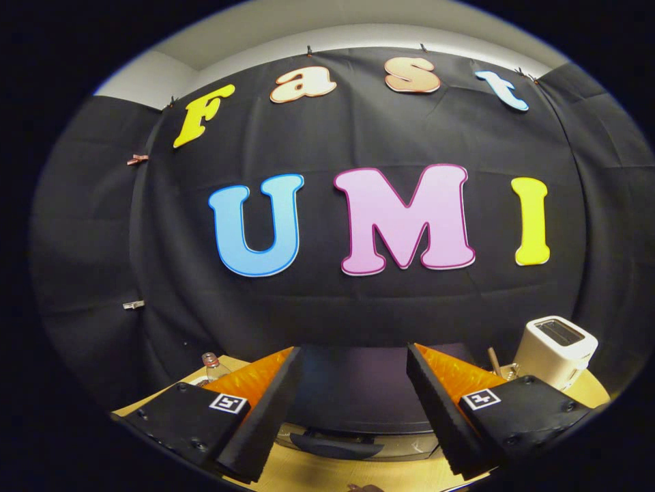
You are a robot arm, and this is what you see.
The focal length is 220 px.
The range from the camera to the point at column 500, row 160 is 46.9 cm.
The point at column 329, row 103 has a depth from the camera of 56.9 cm.
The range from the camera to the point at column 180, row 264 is 66.4 cm.
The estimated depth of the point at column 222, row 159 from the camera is 63.0 cm.
